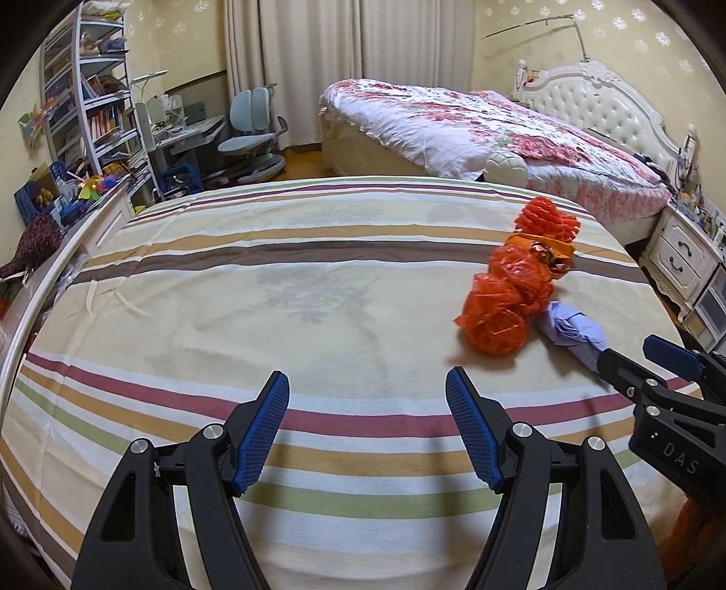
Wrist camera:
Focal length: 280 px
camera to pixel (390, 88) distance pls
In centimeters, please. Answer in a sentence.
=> It's 144 cm away.
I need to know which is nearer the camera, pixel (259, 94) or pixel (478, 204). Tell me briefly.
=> Looks like pixel (478, 204).
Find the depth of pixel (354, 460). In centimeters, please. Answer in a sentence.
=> The camera is 12 cm from pixel (354, 460).
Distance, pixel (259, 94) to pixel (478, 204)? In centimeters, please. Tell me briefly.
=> Just about 222 cm.
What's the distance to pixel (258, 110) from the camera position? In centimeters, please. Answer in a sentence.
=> I'd say 168 cm.
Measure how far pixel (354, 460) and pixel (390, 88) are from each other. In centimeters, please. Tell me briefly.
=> About 203 cm apart.
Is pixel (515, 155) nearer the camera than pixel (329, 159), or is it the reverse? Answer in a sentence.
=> Pixel (515, 155) is closer.
